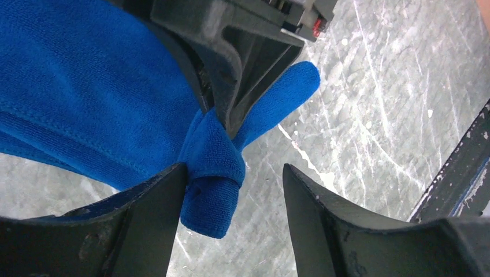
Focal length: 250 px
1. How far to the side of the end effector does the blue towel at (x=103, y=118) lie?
left 89 mm
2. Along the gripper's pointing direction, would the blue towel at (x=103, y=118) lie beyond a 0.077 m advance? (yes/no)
no
